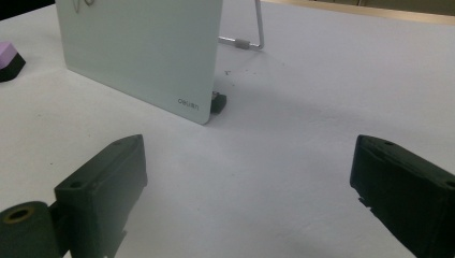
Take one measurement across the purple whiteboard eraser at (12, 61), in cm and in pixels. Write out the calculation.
Actual size ≈ 4.1 cm
Edge pixels: (12, 46), (12, 79)
Size in pixels = 79 − 46 = 33 px
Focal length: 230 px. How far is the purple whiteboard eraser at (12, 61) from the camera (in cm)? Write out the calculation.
Depth = focal length × actual size / size in pixels = 230 × 4.1 / 33 = 28.6 cm
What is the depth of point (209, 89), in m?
0.182
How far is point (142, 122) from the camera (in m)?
0.205
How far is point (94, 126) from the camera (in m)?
0.205
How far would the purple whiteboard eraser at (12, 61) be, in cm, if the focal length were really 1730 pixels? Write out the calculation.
Depth = focal length × actual size / size in pixels = 1730 × 4.1 / 33 = 214.9 cm
